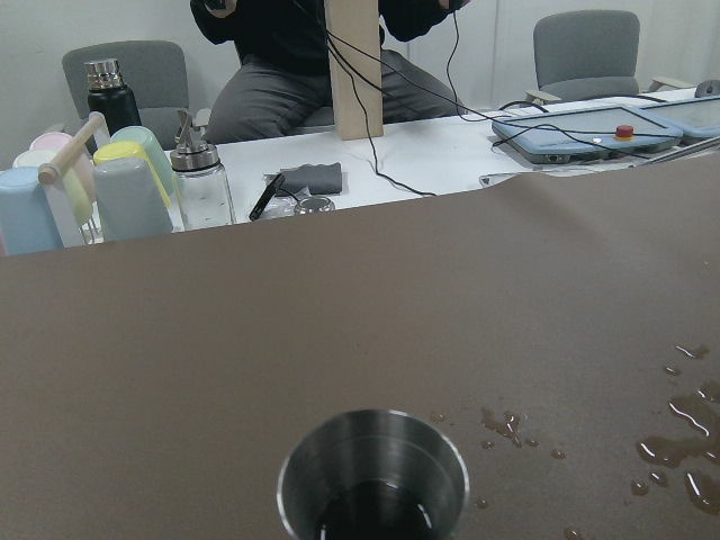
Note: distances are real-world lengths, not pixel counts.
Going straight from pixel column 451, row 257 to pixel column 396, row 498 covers 32.5 cm.
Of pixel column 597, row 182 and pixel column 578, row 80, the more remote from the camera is pixel column 578, row 80.
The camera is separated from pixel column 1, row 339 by 38.9 cm.
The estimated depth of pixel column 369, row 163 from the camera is 99.5 cm.
